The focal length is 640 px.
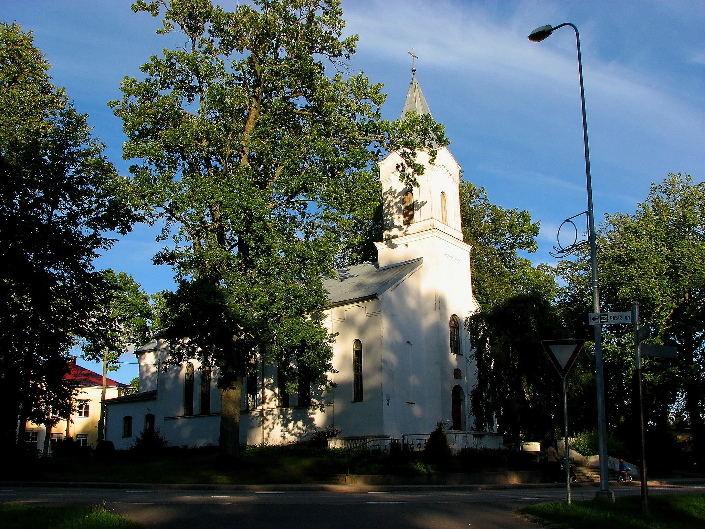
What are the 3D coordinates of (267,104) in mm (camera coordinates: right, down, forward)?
(-3534, -6672, 26562)

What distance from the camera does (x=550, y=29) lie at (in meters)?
14.9

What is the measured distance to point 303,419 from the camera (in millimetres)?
31688

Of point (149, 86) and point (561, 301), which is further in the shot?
point (561, 301)

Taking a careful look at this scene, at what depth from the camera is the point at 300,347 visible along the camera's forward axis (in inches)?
993

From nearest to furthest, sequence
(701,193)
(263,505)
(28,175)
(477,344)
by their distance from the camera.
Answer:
(263,505), (28,175), (477,344), (701,193)

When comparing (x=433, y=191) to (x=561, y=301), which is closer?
(x=433, y=191)

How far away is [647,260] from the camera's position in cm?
3578

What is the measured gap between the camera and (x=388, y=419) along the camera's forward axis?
93.9ft

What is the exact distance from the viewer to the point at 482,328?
2938 cm

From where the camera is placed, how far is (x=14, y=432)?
2397 centimetres

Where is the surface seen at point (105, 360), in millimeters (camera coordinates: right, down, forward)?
(-17145, 6664, 44156)

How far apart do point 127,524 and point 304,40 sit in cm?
2152

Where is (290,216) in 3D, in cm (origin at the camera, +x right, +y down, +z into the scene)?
(-259, -197, 2630)

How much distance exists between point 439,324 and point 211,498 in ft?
64.9

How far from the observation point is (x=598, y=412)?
13820 millimetres

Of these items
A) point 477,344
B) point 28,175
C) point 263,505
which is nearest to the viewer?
point 263,505

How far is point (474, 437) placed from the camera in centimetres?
3067

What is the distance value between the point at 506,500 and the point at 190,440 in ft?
88.5

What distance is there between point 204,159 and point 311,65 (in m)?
5.82

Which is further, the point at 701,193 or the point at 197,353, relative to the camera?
the point at 701,193

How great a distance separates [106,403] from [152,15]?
29.1 meters

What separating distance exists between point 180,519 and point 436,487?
42.4 ft
